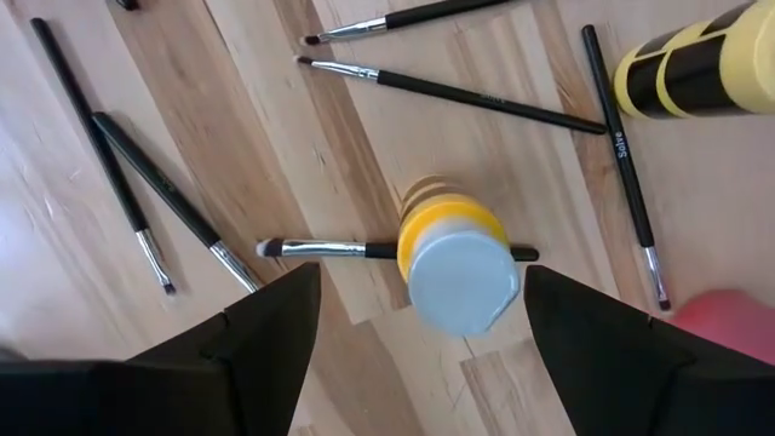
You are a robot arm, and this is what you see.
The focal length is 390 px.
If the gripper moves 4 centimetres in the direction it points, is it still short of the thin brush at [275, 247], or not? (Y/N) Y
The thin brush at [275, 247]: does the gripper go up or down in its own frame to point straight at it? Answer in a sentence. For pointing at the thin brush at [275, 247], the required vertical shift in the gripper's own frame is down.
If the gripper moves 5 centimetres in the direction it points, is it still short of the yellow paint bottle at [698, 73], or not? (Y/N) N
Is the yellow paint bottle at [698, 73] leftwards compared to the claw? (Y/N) N
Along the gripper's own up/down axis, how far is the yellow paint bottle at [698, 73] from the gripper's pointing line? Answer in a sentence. In the wrist view, the vertical jog that puts the tool tip in line with the yellow paint bottle at [698, 73] is 5.7 centimetres up.
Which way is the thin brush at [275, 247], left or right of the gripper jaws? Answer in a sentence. With respect to the fingers, the thin brush at [275, 247] is located on the left.
